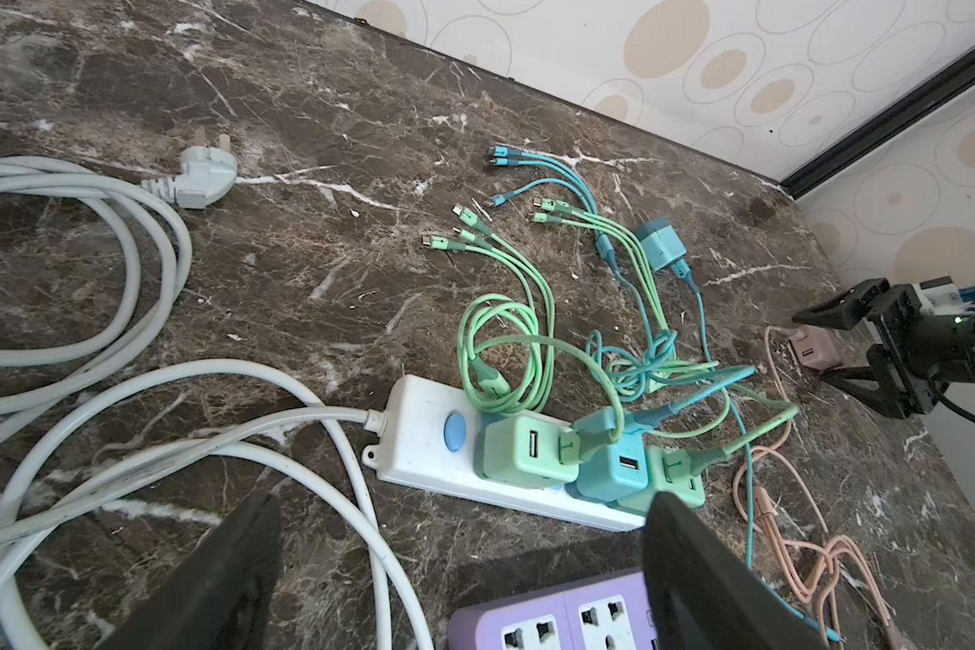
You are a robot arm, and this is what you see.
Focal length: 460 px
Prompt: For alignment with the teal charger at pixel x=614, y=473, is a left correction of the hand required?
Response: no

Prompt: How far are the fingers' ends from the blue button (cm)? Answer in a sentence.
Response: The separation between the fingertips and the blue button measures 17.6 cm.

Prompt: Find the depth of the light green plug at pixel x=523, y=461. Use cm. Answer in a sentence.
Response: The depth at the light green plug at pixel x=523, y=461 is 22.8 cm.

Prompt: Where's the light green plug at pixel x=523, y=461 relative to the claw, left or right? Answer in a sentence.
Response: To line up with the light green plug at pixel x=523, y=461, the gripper must shift right.

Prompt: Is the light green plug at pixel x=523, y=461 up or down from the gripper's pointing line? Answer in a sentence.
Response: In the end effector's frame, pointing straight at the light green plug at pixel x=523, y=461 requires the gripper to move down.

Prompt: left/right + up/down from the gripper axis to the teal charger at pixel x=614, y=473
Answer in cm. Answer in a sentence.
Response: Aligning the claw with the teal charger at pixel x=614, y=473 in the gripper's own frame takes 8.6 cm right and 12.1 cm down.

